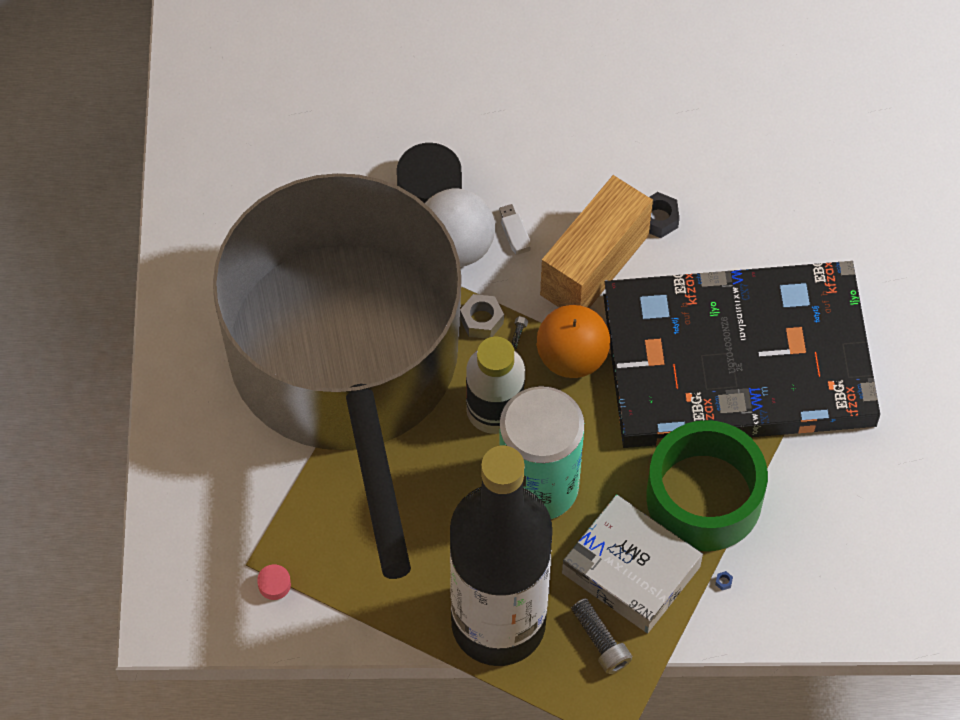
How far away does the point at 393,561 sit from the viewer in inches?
80.66

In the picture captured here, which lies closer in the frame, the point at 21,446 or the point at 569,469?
the point at 569,469

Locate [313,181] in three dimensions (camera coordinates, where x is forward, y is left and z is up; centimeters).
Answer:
(223.7, 13.7, 14.6)

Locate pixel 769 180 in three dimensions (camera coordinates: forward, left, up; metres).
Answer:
(2.371, -0.252, 0.156)

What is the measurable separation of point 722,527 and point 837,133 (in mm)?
418

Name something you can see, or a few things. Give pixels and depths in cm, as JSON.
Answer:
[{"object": "cap", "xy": [274, 582], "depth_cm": 218.5}, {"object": "nut", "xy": [477, 306], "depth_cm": 230.1}]

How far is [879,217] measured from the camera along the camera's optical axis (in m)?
2.354

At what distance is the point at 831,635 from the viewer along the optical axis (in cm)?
218.1

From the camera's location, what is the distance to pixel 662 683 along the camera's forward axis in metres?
2.991

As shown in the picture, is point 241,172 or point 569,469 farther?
point 241,172

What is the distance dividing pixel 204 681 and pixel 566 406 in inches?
38.76

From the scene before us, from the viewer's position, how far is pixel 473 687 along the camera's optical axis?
2.988 metres

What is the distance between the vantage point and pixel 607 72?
7.940 ft

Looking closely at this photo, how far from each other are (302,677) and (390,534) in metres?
0.188

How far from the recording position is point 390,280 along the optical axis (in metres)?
2.317

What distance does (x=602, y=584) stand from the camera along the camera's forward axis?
216.6 cm

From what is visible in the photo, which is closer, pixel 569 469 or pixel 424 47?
pixel 569 469

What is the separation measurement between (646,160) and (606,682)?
485 mm
